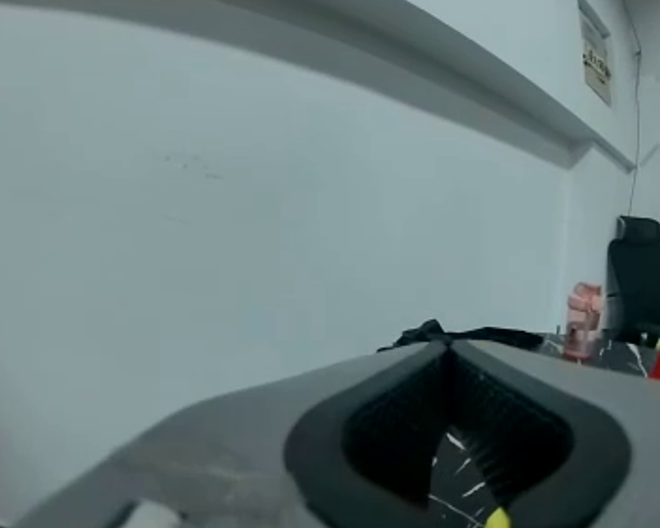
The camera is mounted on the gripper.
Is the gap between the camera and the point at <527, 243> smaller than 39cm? no
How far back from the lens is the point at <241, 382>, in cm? around 65.5cm
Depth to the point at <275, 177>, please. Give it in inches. around 23.4in
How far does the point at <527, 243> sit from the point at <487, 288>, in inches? around 10.5in
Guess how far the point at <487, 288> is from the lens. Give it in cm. around 84.9cm
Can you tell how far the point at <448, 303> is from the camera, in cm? around 80.1cm
